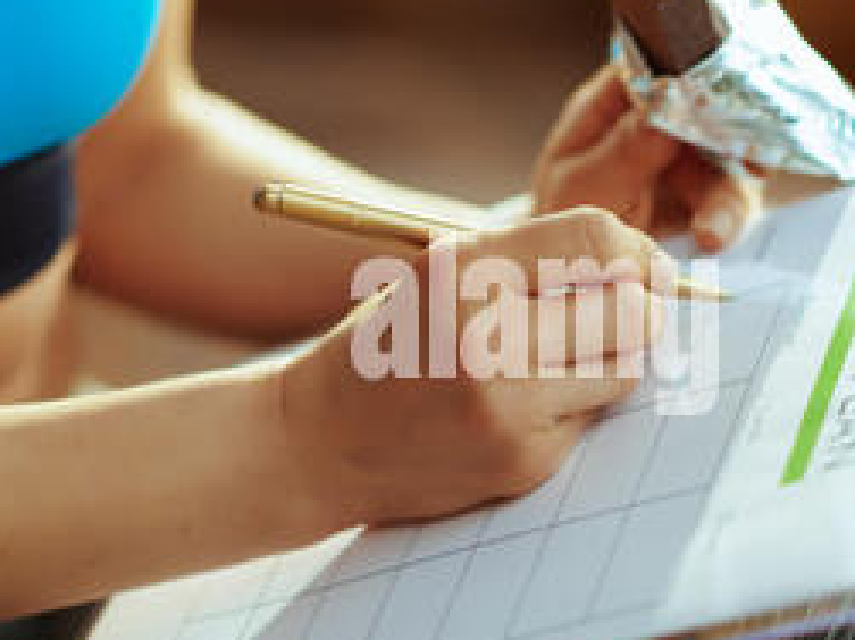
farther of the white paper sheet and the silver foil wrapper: the silver foil wrapper
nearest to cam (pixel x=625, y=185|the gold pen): the gold pen
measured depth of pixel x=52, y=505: 0.681 meters
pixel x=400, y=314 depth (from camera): 0.663 meters
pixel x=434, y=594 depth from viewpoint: 0.656 meters
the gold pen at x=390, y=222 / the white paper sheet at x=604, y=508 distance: 0.113 meters
